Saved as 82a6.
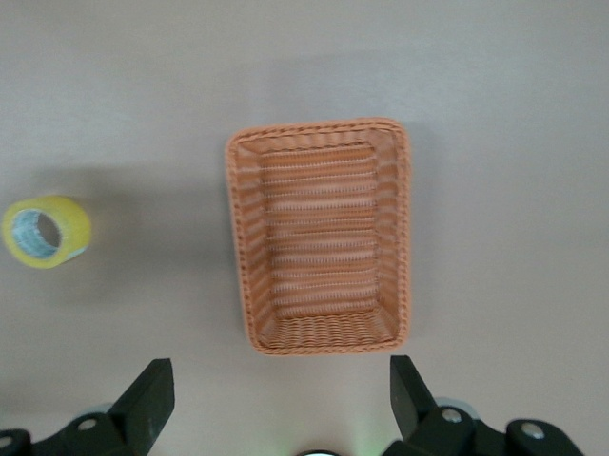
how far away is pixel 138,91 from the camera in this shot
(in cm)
54.3cm
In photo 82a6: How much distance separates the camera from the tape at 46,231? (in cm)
60.8cm
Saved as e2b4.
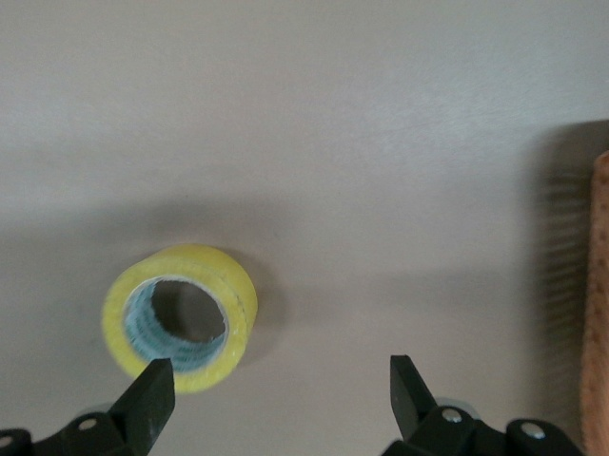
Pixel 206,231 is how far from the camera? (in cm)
31.2cm
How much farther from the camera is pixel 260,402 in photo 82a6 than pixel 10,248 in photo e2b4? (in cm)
34.6cm
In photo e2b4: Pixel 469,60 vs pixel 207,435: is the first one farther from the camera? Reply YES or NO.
NO
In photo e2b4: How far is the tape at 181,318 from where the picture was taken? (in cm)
32.5cm
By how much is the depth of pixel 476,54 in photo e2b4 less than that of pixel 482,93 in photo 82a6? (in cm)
23.1cm
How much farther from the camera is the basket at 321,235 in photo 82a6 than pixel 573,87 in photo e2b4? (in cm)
28.5cm
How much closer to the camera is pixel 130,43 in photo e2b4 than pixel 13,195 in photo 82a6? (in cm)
31.2cm
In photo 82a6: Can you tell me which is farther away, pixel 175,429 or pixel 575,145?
pixel 175,429
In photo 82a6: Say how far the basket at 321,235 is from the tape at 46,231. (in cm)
46.0cm
